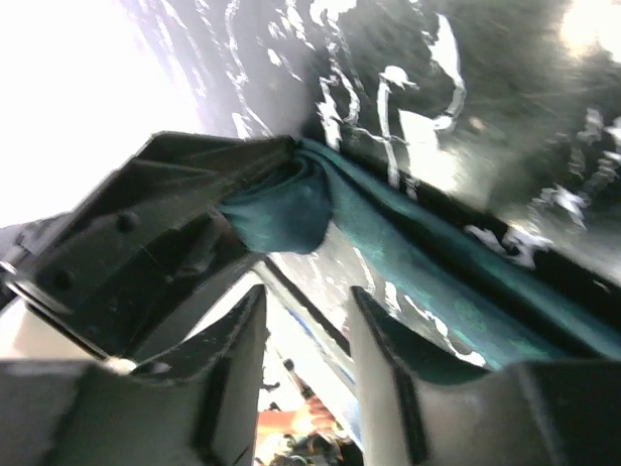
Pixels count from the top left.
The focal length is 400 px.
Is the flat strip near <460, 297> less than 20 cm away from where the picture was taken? Yes
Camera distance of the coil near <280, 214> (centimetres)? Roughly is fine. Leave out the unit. 18
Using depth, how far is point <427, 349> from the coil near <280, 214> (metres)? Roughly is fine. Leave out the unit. 0.10
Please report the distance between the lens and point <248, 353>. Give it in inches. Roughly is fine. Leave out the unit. 4
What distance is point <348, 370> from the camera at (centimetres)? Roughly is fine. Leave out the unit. 42
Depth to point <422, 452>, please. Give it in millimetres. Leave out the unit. 61
